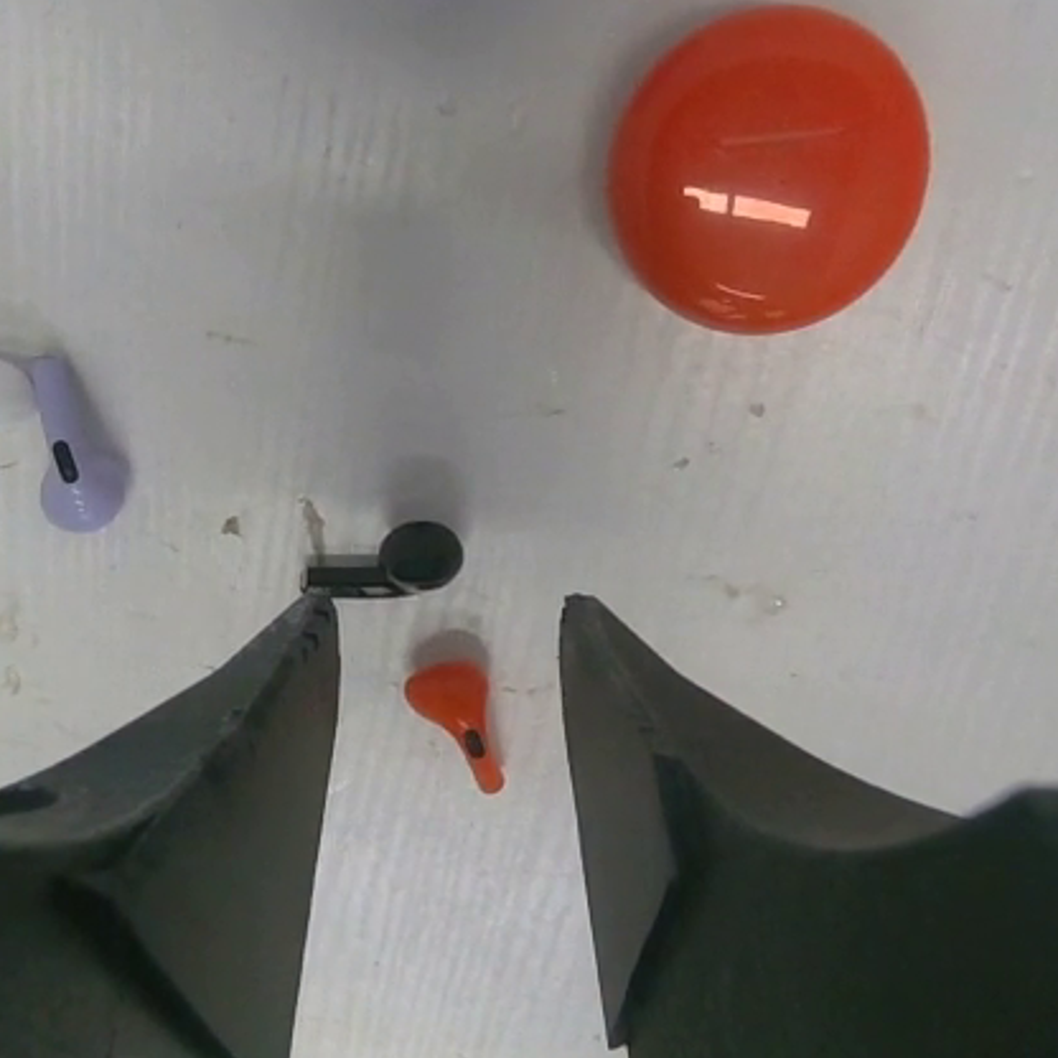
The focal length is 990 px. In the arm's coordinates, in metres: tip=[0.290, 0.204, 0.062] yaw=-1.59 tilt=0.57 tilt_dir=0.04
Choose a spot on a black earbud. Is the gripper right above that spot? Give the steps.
Black earbud: pixel (392, 563)
Going straight down, the gripper lands at: (459, 529)
Offset right in the picture ≈ -0.012 m
Offset up in the picture ≈ -0.006 m
Picture right, in the arm's axes = (cos(yaw), sin(yaw)) = (cos(-1.59), sin(-1.59)) = (-0.019, -1.000)
Picture up, in the arm's axes = (-sin(yaw), cos(yaw)) = (1.000, -0.019)
Move = offset right × picture right + offset up × picture up = -0.012 × (-0.019, -1.000) + (-0.006) × (1.000, -0.019) = (-0.006, 0.012) m
New position = tip + move = (0.290, 0.204) + (-0.006, 0.012) = (0.284, 0.216) m
Distance to move = √((-0.006)² + 0.012²) = 0.013 m
Lined up (within 0.02 m)? 0.013 < 0.02, so yes
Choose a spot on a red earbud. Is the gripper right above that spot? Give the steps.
Red earbud: pixel (456, 710)
Going straight down, the gripper lands at: (459, 529)
Offset right in the picture ≈ 0.000 m
Offset up in the picture ≈ -0.036 m
Picture right, in the arm's axes = (cos(yaw), sin(yaw)) = (cos(-1.59), sin(-1.59)) = (-0.019, -1.000)
Picture up, in the arm's axes = (-sin(yaw), cos(yaw)) = (1.000, -0.019)
Move = offset right × picture right + offset up × picture up = 0.000 × (-0.019, -1.000) + (-0.036) × (1.000, -0.019) = (-0.036, 0.001) m
New position = tip + move = (0.290, 0.204) + (-0.036, 0.001) = (0.254, 0.205) m
Distance to move = √((-0.036)² + 0.001²) = 0.036 m
Lined up (within 0.02 m)? 0.036 ≥ 0.02, so no
